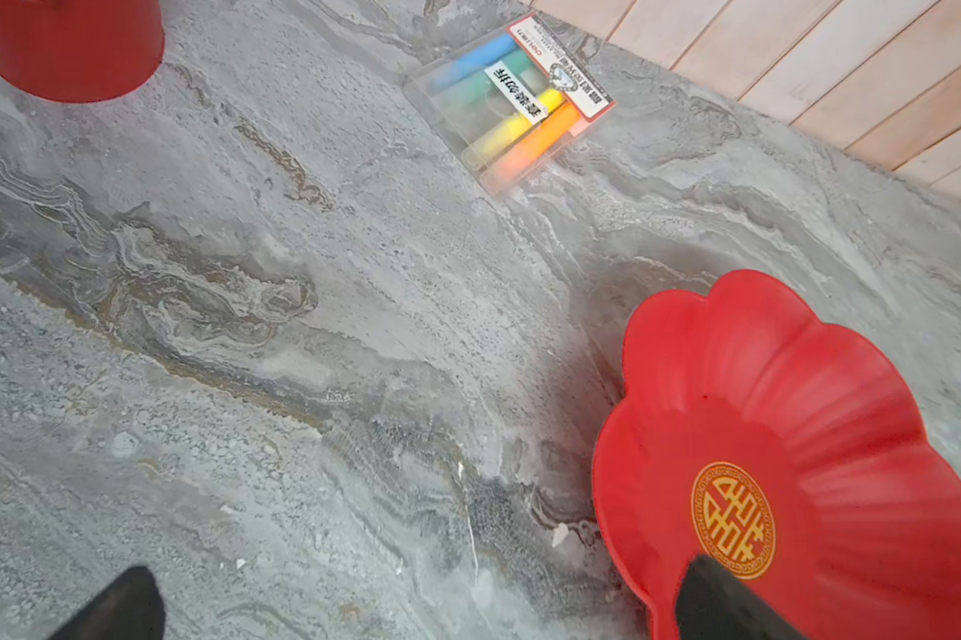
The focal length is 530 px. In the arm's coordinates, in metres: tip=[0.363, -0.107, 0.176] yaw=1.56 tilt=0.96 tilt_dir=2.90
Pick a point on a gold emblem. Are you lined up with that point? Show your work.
Gold emblem: pixel (728, 502)
Where the gripper would land if lowered straight down: (308, 570)
Error right in the image ≈ 0.240 m
Error up in the image ≈ 0.031 m
Image right, in the arm's axes = (cos(yaw), sin(yaw)) = (cos(1.56), sin(1.56)) = (0.011, 1.000)
Image up, in the arm's axes = (-sin(yaw), cos(yaw)) = (-1.000, 0.011)
Move = error right × image right + error up × image up = 0.240 × (0.011, 1.000) + 0.031 × (-1.000, 0.011) = (-0.028, 0.240) m
Target = tip + move = (0.363, -0.107) + (-0.028, 0.240) = (0.335, 0.133) m
Length of the move = √((-0.028)² + 0.240²) = 0.242 m
Lined up (within 0.02 m)? 0.242 ≥ 0.02, so no
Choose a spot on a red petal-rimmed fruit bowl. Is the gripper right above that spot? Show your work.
Red petal-rimmed fruit bowl: pixel (770, 463)
Where the gripper would land if lowered straight down: (308, 570)
Error right in the image ≈ 0.277 m
Error up in the image ≈ 0.052 m
Image right, in the arm's axes = (cos(yaw), sin(yaw)) = (cos(1.56), sin(1.56)) = (0.011, 1.000)
Image up, in the arm's axes = (-sin(yaw), cos(yaw)) = (-1.000, 0.011)
Move = error right × image right + error up × image up = 0.277 × (0.011, 1.000) + 0.052 × (-1.000, 0.011) = (-0.049, 0.278) m
Target = tip + move = (0.363, -0.107) + (-0.049, 0.278) = (0.314, 0.171) m
Length of the move = √((-0.049)² + 0.278²) = 0.282 m
Lined up (within 0.02 m)? 0.282 ≥ 0.02, so no
